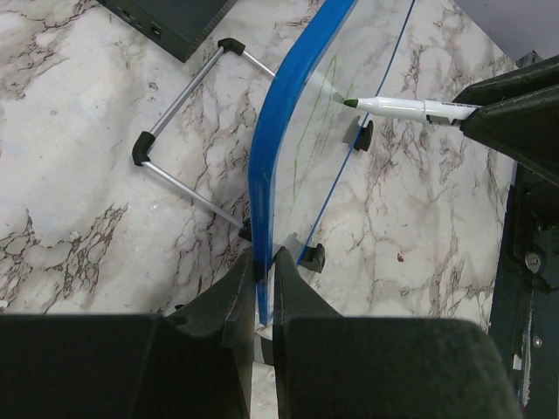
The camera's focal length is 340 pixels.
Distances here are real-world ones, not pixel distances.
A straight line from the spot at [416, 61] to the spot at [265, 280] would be 43 centimeters long.
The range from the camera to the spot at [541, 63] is 15 centimeters.
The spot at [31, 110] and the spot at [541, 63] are 30 centimeters apart.
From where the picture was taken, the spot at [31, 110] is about 23 centimeters away.
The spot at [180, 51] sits 28 centimeters from the camera.
